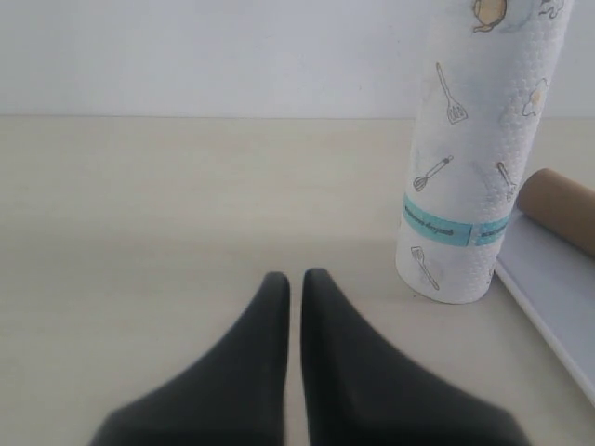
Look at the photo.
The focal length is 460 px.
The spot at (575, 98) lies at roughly 67 cm from the camera.
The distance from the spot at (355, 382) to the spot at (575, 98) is 75 cm.
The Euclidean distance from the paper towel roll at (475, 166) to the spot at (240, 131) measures 38 cm.
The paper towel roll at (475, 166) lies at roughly 30 cm from the camera.
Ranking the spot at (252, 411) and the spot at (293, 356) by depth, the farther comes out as the spot at (293, 356).
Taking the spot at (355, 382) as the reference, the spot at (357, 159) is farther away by 50 cm.
